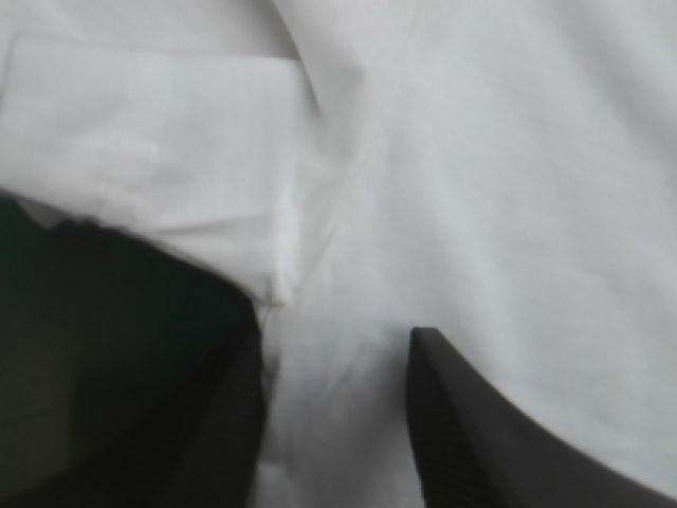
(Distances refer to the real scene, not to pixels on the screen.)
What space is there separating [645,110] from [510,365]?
74mm

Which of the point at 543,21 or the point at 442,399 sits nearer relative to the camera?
the point at 442,399

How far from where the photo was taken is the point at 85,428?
117mm

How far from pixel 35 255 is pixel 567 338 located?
12.6 centimetres

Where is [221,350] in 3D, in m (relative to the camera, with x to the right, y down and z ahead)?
(-0.022, 0.024, 0.103)

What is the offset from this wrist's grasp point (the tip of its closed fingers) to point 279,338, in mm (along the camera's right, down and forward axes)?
(-14, -6, 0)

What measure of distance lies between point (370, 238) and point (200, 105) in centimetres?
5.1

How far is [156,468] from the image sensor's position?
0.066 m

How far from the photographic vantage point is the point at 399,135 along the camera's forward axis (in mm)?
129

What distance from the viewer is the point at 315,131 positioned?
12.6 centimetres

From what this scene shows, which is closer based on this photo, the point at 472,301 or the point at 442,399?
the point at 442,399

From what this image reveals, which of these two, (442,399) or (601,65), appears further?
(601,65)

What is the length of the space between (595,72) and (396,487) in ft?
0.374

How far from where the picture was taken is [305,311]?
12.2 cm

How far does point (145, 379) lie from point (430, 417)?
63 mm

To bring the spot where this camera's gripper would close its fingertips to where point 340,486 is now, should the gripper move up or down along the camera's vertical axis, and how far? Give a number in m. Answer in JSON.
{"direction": "down", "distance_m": 0.029}

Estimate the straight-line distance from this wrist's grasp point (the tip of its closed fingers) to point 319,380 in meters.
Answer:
0.007

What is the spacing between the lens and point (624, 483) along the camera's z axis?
0.063 m

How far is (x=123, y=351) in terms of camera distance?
0.384 feet

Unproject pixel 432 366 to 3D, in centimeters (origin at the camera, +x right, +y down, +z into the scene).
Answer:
(1.8, 2.6, 9.6)

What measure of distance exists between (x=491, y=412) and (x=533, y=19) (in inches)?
3.95

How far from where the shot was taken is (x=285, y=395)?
0.396 ft

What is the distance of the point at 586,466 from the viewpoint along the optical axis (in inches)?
2.65

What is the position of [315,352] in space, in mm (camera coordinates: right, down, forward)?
(-4, 29, 122)

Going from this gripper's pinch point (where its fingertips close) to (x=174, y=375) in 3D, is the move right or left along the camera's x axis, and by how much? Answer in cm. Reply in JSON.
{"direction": "left", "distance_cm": 3.8}
